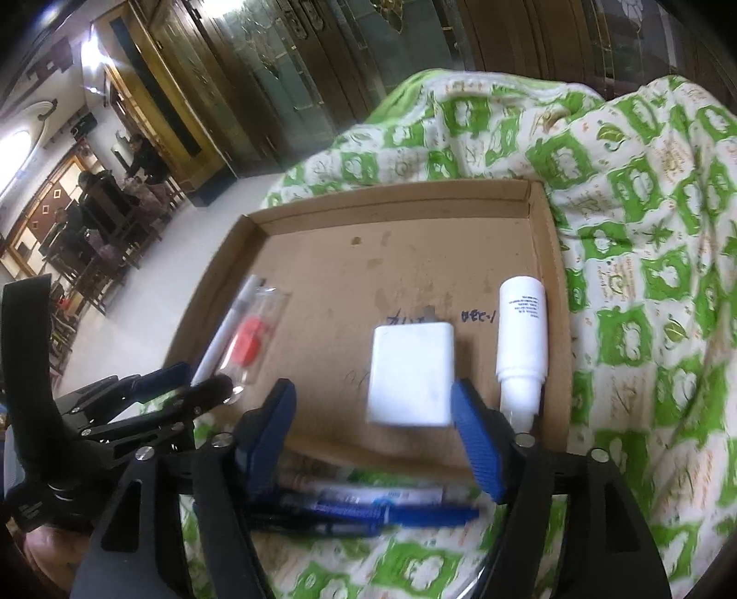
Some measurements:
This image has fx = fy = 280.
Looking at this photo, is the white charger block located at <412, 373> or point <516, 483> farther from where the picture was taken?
the white charger block located at <412, 373>
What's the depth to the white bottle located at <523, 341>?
13.1 cm
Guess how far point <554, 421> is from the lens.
10.7 cm
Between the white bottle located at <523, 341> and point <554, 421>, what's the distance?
4.5 cm
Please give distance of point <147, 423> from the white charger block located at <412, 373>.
14.3 cm
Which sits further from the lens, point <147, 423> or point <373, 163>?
point <373, 163>
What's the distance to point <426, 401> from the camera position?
13.5 cm
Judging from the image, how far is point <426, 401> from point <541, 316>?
7.7 cm
